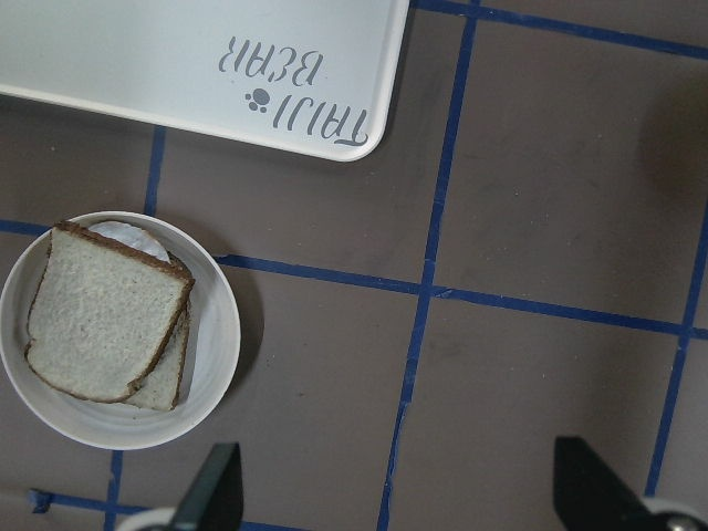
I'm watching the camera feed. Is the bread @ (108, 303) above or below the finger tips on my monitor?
above
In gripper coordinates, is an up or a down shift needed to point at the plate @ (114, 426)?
down
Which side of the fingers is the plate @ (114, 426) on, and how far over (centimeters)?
left by 22.1 cm
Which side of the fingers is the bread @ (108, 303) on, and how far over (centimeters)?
left by 20.5 cm
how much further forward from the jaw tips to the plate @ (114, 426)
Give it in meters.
0.271 m
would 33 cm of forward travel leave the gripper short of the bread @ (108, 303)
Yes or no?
no
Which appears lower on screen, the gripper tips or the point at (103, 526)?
the point at (103, 526)
